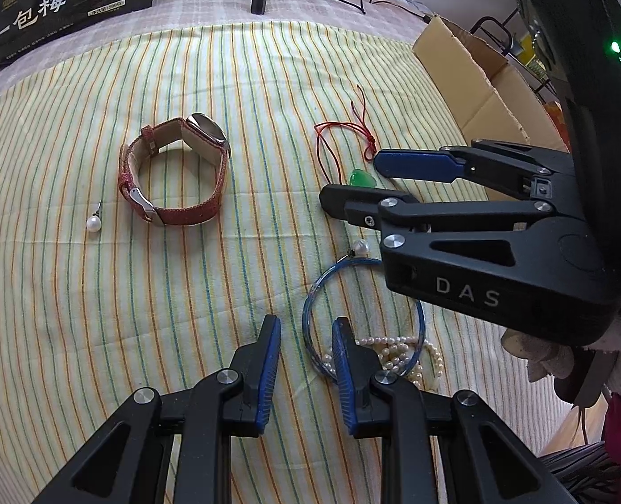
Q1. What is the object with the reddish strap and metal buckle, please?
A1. It is a wristwatch.

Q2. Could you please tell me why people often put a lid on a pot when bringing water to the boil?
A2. A lid keeps the heat in, so the water boils faster.

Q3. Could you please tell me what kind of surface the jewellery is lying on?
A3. The jewellery is lying on a pale cloth with thin coloured stripes.

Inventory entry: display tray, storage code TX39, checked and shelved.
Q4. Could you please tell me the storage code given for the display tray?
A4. The storage code for the display tray is TX39.

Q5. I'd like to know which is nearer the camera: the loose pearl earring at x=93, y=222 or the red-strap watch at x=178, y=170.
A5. the loose pearl earring

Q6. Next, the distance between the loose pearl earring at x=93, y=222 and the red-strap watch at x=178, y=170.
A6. 5.3 cm

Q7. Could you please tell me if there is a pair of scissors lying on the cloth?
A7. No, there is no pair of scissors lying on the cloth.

